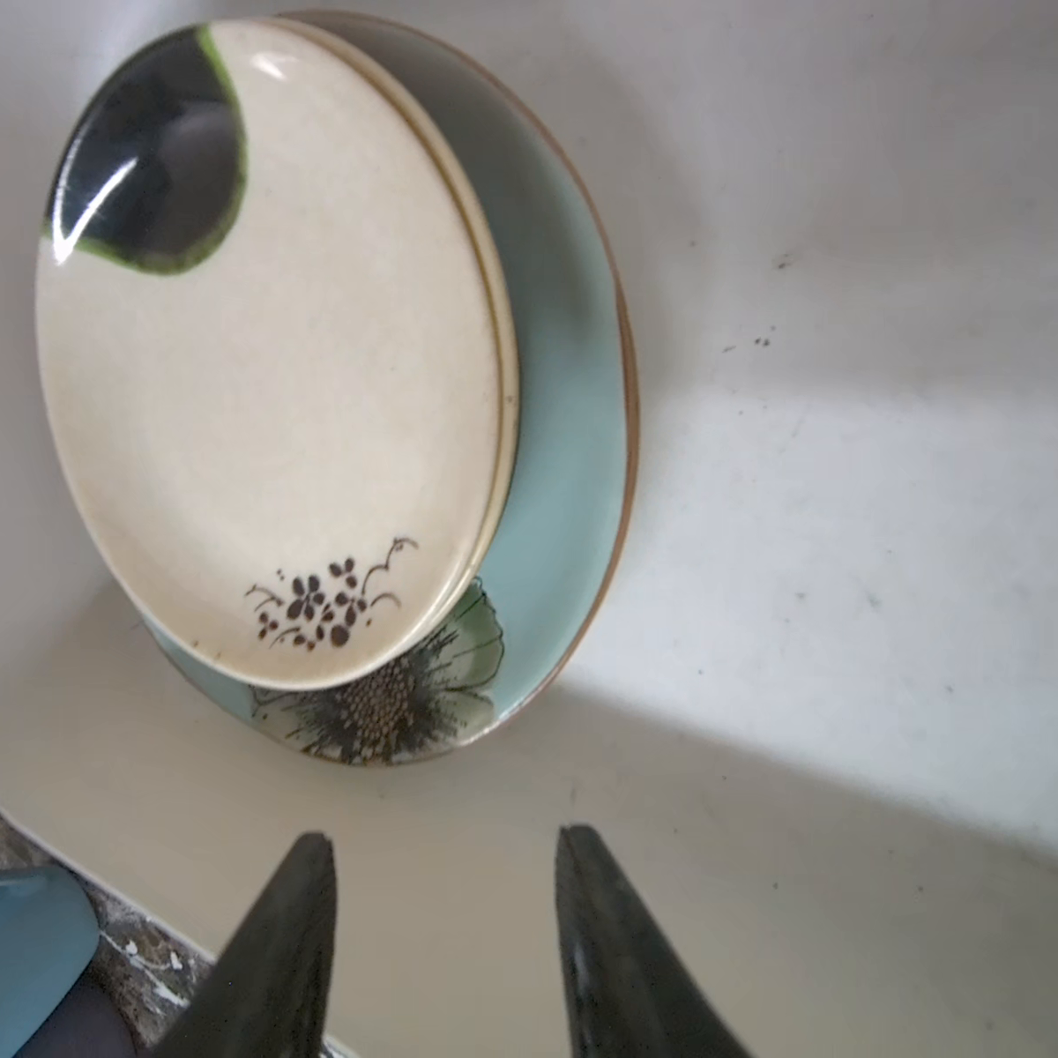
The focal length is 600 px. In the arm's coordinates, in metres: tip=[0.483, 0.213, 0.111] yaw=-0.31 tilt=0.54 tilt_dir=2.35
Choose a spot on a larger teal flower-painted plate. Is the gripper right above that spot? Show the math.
Larger teal flower-painted plate: pixel (571, 495)
Spot straight below the gripper: (562, 679)
Offset right in the picture ~ -0.003 m
Offset up in the picture ~ 0.042 m
Picture right, in the arm's axes = (cos(yaw), sin(yaw)) = (cos(-0.31), sin(-0.31)) = (0.952, -0.305)
Picture up, in the arm's axes = (-sin(yaw), cos(yaw)) = (0.305, 0.952)
Move = offset right * picture right + offset up * picture up = -0.003 * (0.952, -0.305) + 0.042 * (0.305, 0.952) = (0.010, 0.041) m
Goal = tip + move = (0.483, 0.213) + (0.010, 0.041) = (0.493, 0.254) m
Length of the move = sqrt(0.010**2 + 0.041**2) = 0.042 m
Lined up (within 0.02 m)? 0.042 >= 0.02, so no
